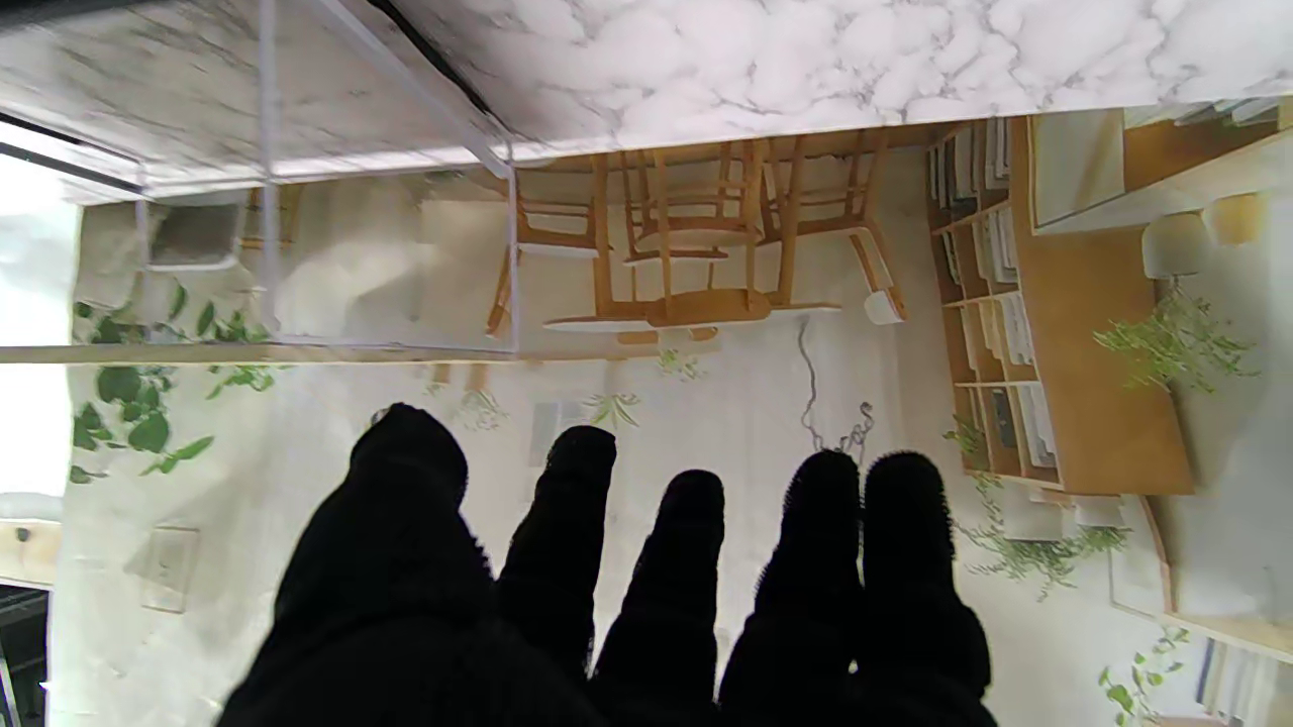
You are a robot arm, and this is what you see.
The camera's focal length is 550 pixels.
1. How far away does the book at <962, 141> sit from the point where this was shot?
771 millimeters.
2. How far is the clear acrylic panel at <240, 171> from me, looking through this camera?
514 millimeters.
